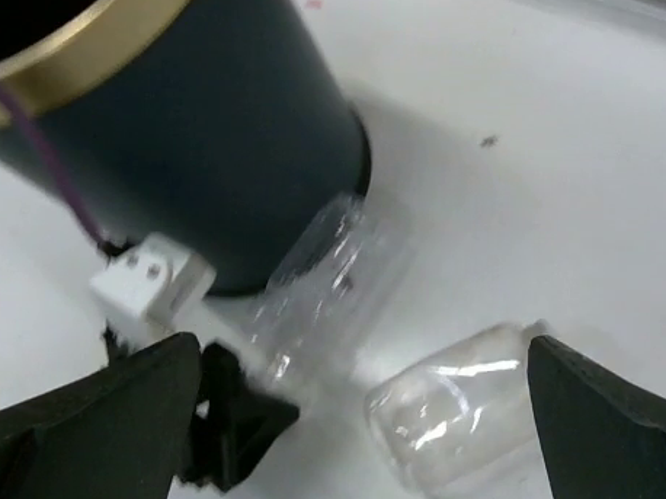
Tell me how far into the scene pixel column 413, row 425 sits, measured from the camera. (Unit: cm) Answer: Approx. 39.8 cm
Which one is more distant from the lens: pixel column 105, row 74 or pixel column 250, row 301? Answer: Pixel column 250, row 301
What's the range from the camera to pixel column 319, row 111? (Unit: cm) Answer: Approx. 41.8 cm
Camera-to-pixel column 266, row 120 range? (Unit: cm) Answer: Approx. 37.0 cm
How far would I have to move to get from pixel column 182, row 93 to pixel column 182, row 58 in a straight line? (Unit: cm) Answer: Approx. 1.9 cm
